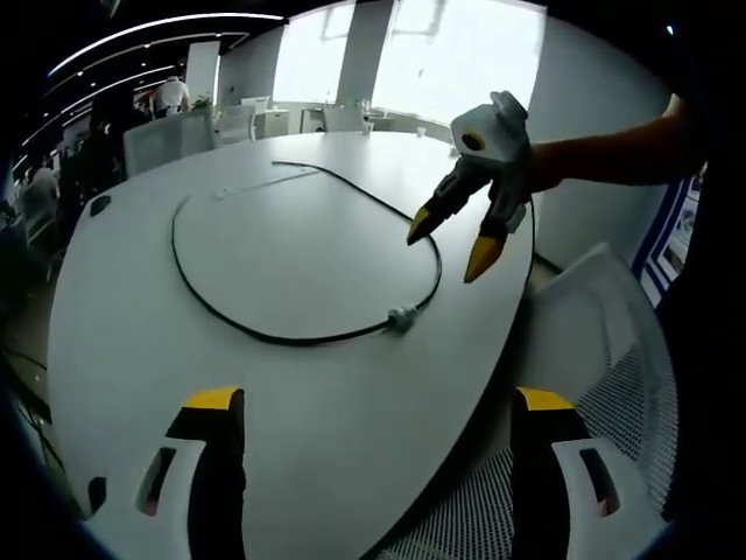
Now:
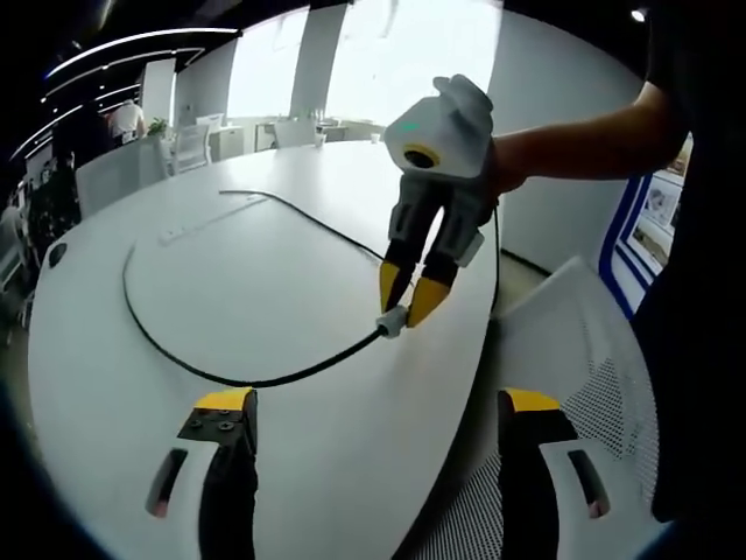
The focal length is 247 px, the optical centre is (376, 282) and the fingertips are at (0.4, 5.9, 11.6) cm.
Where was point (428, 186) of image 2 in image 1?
[471, 167]
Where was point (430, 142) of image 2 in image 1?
[481, 132]
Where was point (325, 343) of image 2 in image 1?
[367, 307]
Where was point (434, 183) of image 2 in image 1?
[475, 166]
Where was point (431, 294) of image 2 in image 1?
[488, 250]
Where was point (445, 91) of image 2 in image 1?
[496, 101]
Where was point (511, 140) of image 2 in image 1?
[545, 147]
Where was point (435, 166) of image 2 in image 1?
[482, 150]
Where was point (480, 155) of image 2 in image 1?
[515, 148]
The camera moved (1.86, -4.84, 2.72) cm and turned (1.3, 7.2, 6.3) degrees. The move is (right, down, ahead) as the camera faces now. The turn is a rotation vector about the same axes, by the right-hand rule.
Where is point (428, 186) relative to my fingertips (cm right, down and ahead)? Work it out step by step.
In image 1: (471, 167)
Lens distortion: too large to triangulate
Depth by eye: about 20.0 cm
Right of the camera: about 4.5 cm
Down from the camera: about -8.4 cm
Offset = (right, down, depth) - fingertips = (4.5, -8.4, 20.0) - (0.4, 5.9, 11.6) = (4.1, -14.3, 8.4) cm
Is that point where the fingertips would close? no
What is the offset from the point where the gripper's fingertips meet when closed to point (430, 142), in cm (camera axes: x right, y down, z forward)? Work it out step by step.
In image 1: (481, 132)
Lens distortion: too large to triangulate
Depth by eye: about 14.1 cm
Right of the camera: about 3.5 cm
Down from the camera: about -9.2 cm
Offset = (right, down, depth) - fingertips = (3.5, -9.2, 14.1) - (0.4, 5.9, 11.6) = (3.1, -15.1, 2.5) cm
Is that point where the fingertips would close? no
